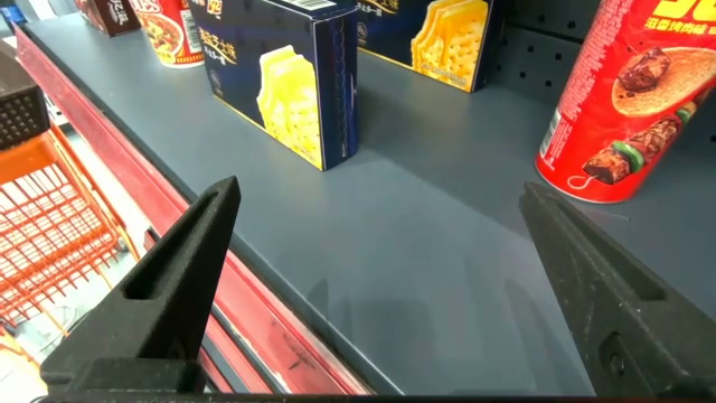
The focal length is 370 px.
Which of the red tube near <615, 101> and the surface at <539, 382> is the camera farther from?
The red tube near <615, 101>

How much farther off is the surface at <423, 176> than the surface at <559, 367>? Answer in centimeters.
9.7 centimetres

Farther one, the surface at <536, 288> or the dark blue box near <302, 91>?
The dark blue box near <302, 91>

